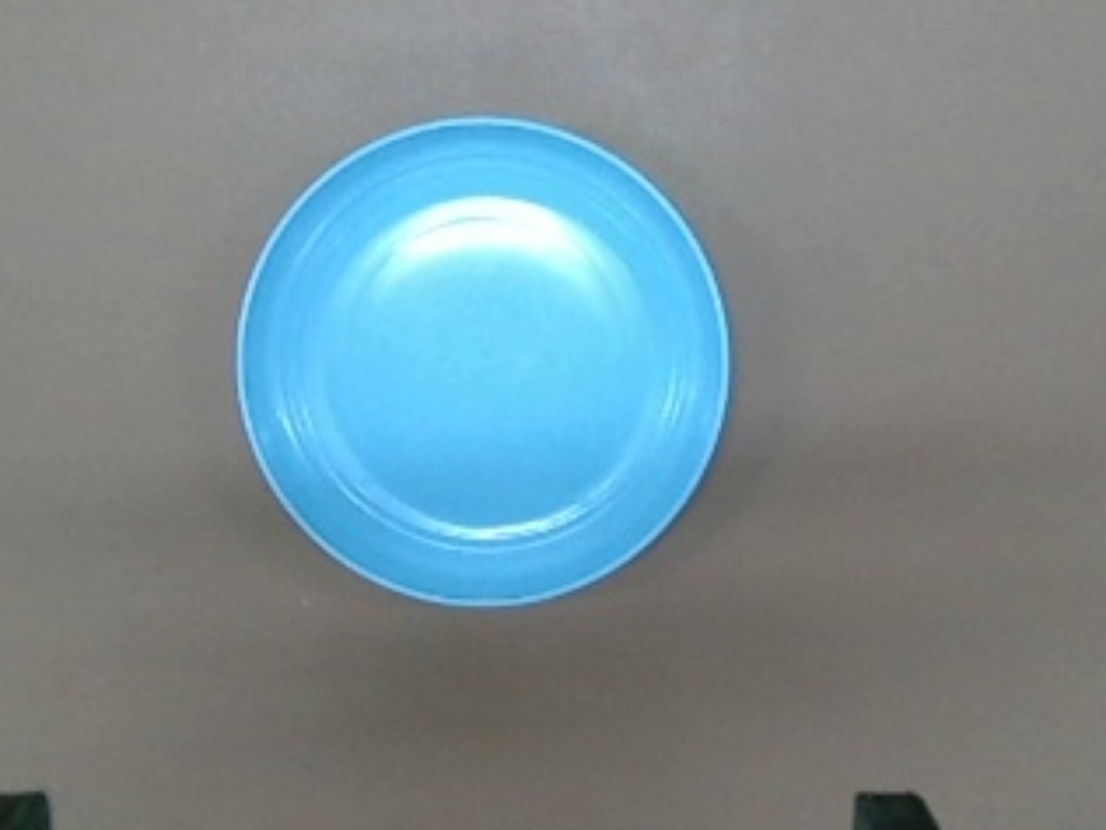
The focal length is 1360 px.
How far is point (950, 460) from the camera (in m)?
0.571
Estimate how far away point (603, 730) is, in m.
0.581
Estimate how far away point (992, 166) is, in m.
0.562
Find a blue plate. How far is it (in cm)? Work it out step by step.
Location: (484, 365)
Edge pixels: (236, 364), (729, 364)
Size in pixels = 729 − 236 = 493 px
True size ≈ 19.9 cm
Depth = focal length × true size ÷ size in pixels = 1360 × 19.9 ÷ 493 = 54.9 cm
